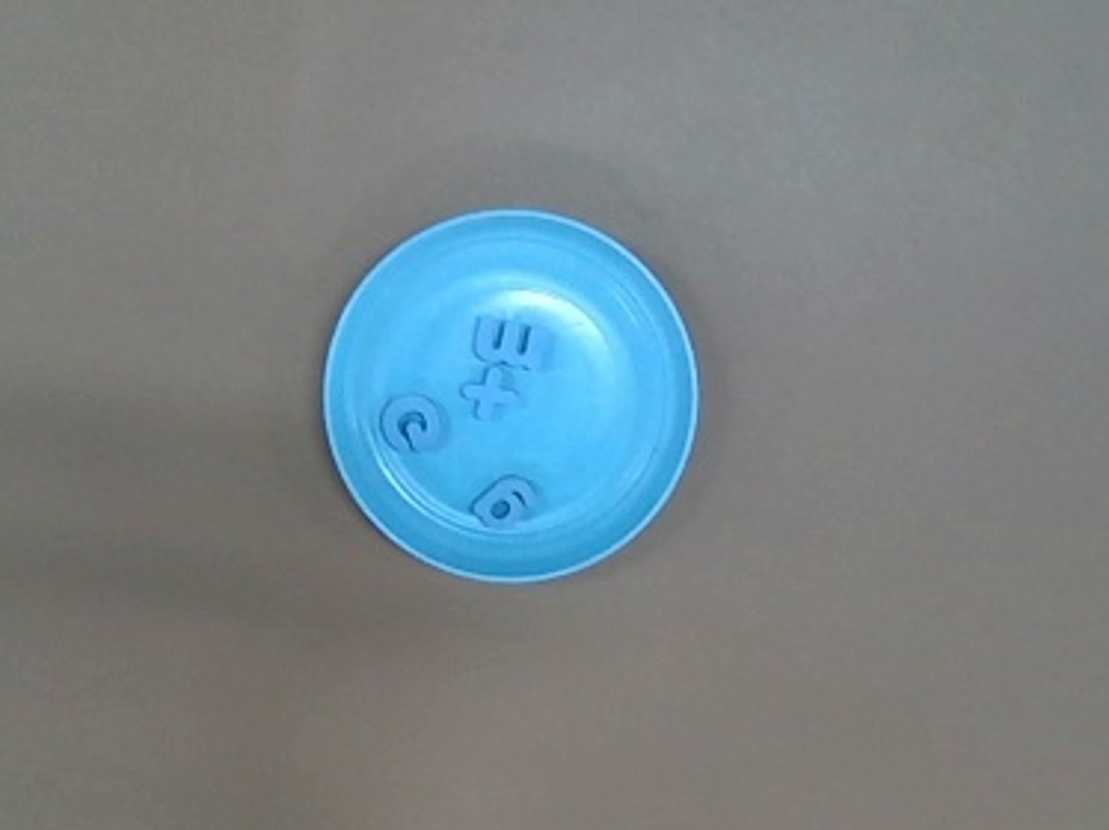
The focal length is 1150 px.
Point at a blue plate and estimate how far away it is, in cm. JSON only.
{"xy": [508, 398], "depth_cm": 62.2}
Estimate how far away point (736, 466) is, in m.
0.637
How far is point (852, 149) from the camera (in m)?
0.597
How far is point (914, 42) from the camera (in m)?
0.585
